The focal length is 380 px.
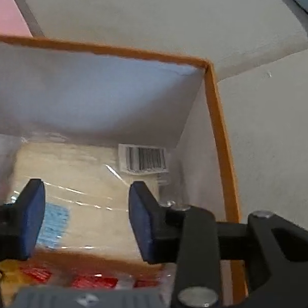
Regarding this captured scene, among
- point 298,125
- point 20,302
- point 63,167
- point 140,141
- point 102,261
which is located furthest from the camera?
point 298,125

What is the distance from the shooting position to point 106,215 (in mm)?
254

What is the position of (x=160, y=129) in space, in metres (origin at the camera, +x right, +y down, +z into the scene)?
(0.006, -0.020, 0.310)

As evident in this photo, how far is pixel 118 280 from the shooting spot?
247 millimetres

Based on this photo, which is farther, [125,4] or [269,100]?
[125,4]

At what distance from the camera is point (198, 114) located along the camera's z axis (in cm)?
26.7

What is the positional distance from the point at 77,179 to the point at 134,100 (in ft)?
0.239

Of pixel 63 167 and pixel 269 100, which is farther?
pixel 269 100

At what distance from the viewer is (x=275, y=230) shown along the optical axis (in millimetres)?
89

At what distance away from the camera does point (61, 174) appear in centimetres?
26.7

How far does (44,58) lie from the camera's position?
0.812 feet

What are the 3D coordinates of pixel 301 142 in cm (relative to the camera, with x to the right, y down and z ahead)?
(15.5, -0.8, 37.6)

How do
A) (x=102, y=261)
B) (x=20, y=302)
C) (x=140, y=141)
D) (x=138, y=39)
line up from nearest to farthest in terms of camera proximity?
(x=20, y=302), (x=102, y=261), (x=140, y=141), (x=138, y=39)

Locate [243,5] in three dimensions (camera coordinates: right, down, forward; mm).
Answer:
(139, -214, 521)

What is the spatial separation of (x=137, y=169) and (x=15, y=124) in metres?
0.112

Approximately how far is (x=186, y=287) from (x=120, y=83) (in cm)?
21.9

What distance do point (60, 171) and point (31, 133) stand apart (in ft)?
0.216

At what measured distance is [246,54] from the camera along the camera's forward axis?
1.501ft

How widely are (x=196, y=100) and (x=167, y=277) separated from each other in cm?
12.8

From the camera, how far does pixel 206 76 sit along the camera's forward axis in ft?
0.853

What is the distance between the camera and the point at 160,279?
253mm
